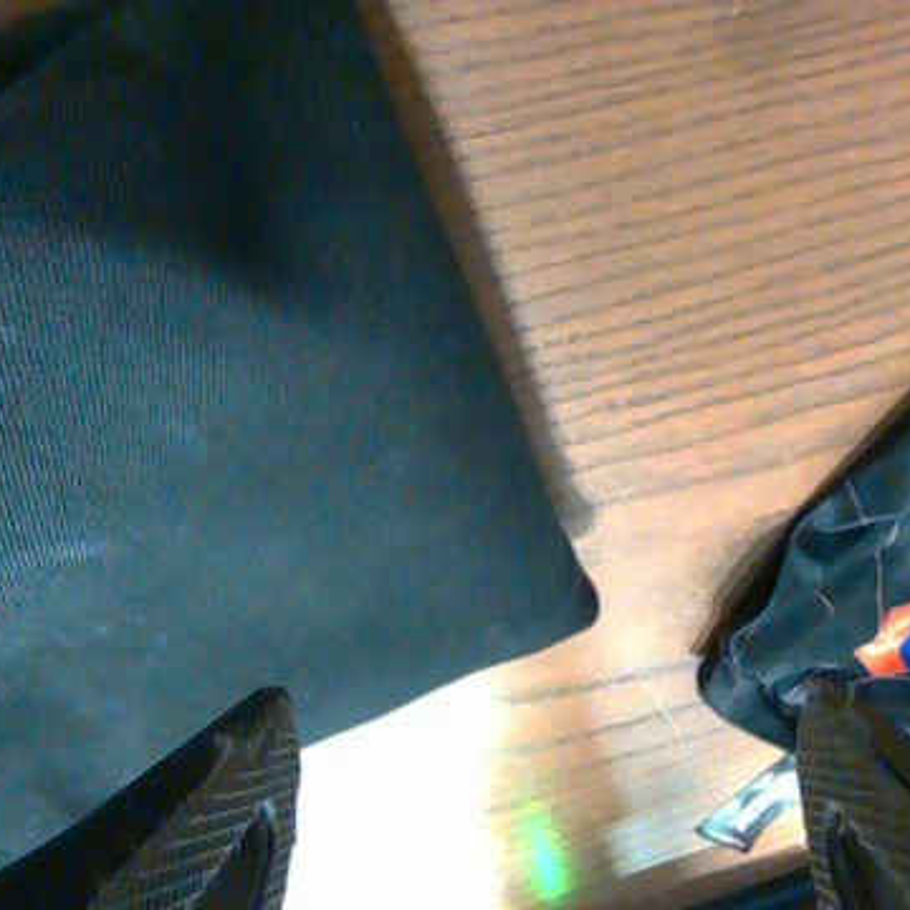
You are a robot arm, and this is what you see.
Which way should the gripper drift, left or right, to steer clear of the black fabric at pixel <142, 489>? right
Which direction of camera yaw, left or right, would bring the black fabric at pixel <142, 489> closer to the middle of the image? left
